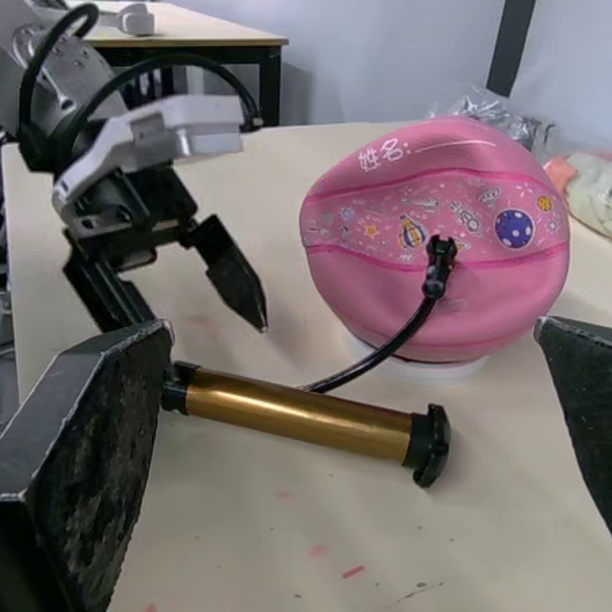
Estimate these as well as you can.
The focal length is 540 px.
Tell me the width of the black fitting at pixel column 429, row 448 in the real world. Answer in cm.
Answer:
Looks like 2.1 cm.
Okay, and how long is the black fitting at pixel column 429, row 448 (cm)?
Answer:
Best guess, 4.5 cm.
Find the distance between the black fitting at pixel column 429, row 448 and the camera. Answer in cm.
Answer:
It's about 28.5 cm away.
